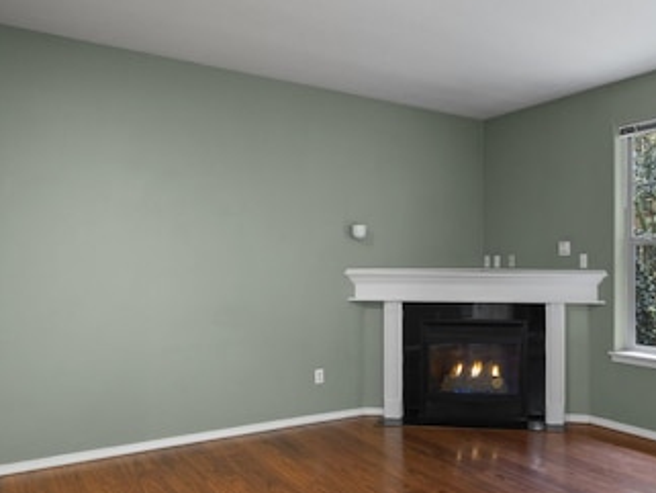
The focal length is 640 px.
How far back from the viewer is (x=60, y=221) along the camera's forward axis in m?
4.09

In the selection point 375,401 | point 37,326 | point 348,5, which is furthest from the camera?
point 375,401

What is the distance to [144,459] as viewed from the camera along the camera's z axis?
4073 millimetres

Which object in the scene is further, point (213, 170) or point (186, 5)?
point (213, 170)

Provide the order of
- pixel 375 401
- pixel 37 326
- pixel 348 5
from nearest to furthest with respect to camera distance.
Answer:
pixel 348 5 → pixel 37 326 → pixel 375 401

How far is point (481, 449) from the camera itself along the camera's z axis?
3.90 m

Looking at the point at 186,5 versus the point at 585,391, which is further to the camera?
the point at 585,391

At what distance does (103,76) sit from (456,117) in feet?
8.99

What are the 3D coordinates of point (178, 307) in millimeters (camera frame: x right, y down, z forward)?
(-917, 400, 4371)

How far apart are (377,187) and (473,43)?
161 cm

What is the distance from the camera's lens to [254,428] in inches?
179

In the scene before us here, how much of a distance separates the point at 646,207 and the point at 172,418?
3.50 metres

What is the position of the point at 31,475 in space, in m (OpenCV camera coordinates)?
(-1.58, 1.27, 3.88)

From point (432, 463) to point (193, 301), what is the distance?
73.9 inches

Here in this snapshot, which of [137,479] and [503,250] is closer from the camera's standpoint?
[137,479]

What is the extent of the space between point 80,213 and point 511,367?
2983mm

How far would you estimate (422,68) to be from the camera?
4.25 metres

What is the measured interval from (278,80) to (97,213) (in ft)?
5.01

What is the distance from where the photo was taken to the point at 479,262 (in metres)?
5.53

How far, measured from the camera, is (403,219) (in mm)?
5180

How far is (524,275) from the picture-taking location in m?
4.39

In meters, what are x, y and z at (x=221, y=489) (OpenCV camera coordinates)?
(-0.52, 1.27, 3.46)

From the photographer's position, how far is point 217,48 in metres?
4.12
